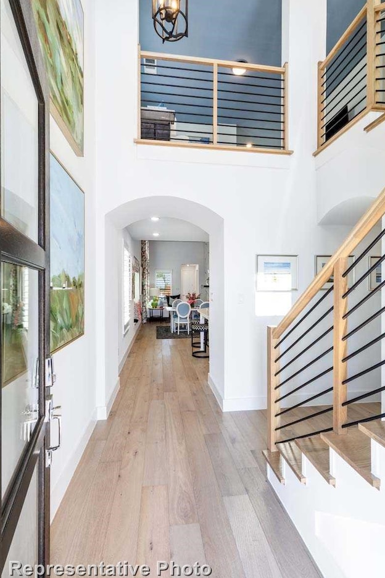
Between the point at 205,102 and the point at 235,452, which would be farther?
the point at 205,102

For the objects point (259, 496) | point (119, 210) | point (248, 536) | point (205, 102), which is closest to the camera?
point (248, 536)

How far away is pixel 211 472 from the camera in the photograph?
2101mm

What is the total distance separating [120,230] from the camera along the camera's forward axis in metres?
4.22

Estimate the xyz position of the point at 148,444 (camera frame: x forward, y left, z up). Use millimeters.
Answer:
(2467, 388, -1369)

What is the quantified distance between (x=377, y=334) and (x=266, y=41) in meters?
4.44

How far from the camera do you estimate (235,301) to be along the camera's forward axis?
3.17 m

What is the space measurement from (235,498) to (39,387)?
5.09 ft

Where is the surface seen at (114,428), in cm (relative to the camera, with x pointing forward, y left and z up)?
(275, 77, -137)

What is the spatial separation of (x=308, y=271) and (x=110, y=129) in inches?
105

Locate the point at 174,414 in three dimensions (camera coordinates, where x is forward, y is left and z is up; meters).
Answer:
(3.03, 0.19, -1.35)

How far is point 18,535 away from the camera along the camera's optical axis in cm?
80

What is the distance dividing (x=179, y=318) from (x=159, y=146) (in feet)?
17.7

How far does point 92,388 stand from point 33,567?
195 centimetres

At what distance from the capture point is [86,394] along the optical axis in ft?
8.44

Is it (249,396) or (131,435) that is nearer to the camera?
(131,435)

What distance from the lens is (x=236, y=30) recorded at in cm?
396

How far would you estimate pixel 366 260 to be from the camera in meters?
3.29

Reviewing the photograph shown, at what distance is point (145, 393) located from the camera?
11.8ft

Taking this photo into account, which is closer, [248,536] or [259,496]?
[248,536]

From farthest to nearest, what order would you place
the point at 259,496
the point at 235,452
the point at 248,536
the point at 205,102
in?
the point at 205,102
the point at 235,452
the point at 259,496
the point at 248,536

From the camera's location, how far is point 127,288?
5.84m

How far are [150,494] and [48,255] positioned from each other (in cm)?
172
